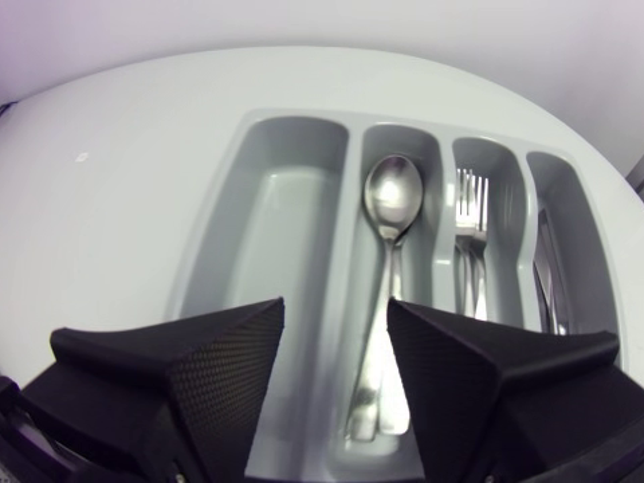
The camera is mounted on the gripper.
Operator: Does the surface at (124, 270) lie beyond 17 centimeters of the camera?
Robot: yes
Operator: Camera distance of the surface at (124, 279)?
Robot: 21.1 centimeters
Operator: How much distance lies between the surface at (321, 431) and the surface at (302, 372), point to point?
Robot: 5.8 centimeters
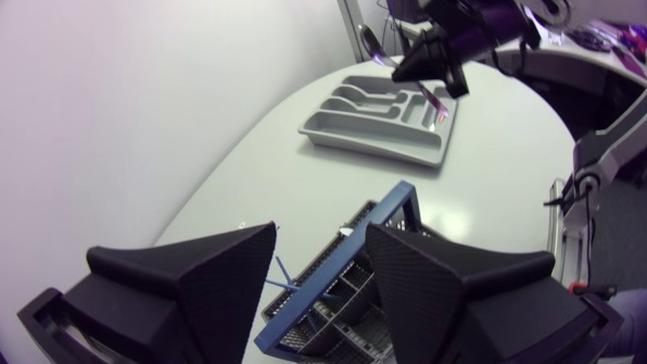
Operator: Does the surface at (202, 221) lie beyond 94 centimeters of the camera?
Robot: no
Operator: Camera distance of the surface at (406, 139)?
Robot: 54.5 centimeters
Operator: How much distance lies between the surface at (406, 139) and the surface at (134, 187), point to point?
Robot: 73.7 centimeters
